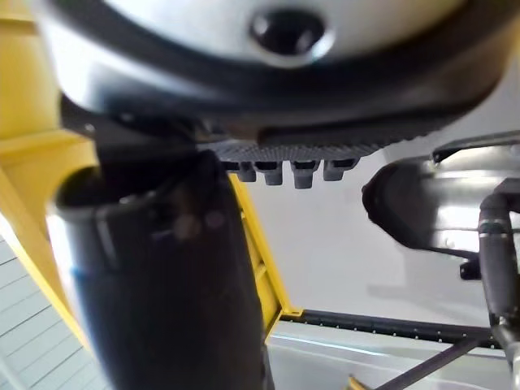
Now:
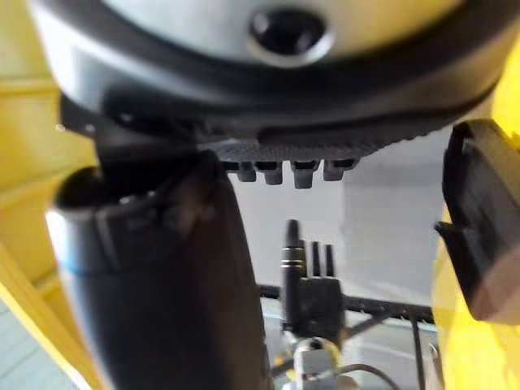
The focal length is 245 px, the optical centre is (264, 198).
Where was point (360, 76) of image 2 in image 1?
on the gripper
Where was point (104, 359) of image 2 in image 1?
on the gripper
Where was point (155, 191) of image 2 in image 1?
on the gripper
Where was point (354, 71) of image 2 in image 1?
on the gripper
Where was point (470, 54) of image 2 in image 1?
on the gripper
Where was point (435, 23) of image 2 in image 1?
on the gripper
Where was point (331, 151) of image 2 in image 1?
on the gripper
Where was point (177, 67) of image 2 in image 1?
on the gripper
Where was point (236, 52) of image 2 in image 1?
moved
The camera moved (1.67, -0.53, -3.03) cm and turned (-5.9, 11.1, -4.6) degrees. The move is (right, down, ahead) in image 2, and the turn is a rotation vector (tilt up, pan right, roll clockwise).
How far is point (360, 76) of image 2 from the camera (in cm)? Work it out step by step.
In image 1: it moves with the camera, so can't triangulate
Depth ≈ 5.0 cm
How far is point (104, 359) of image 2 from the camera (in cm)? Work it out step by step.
In image 1: it moves with the camera, so can't triangulate
Depth ≈ 5.5 cm
